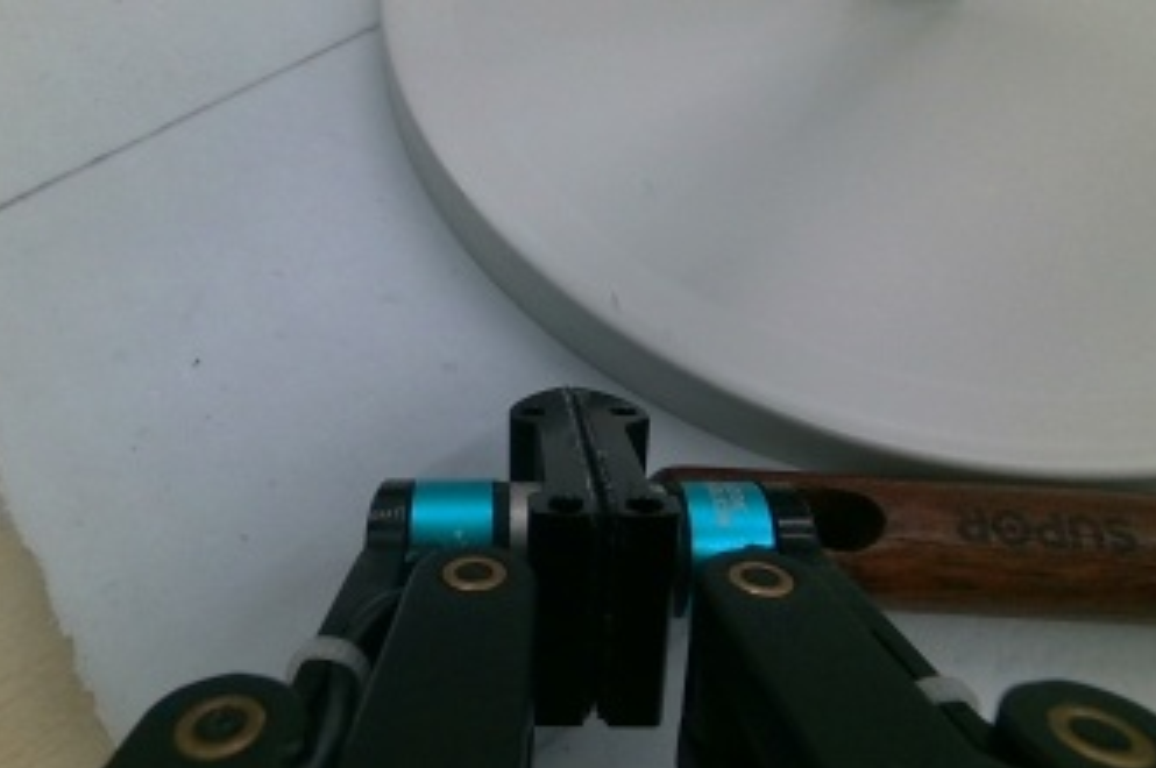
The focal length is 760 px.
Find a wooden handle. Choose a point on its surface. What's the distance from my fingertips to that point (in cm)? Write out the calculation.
Where the fingertips would meet: at (568, 461), depth ~ 11.2 cm
Wooden handle: at (997, 549), depth ~ 9.6 cm
Forward = object depth - fingertip depth = 9.6 - 11.2 = -1.6 cm
Right of the fingertips ~ 5.3 cm
Down from the fingertips ~ 1.0 cm
Total distance = sqrt(forward**2 + right**2 + down**2) = sqrt((-1.6)**2 + 5.3**2 + 1.0**2) = 5.6 cm
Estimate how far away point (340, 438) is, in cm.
11.7
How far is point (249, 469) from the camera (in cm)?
11.5
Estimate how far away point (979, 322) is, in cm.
11.3
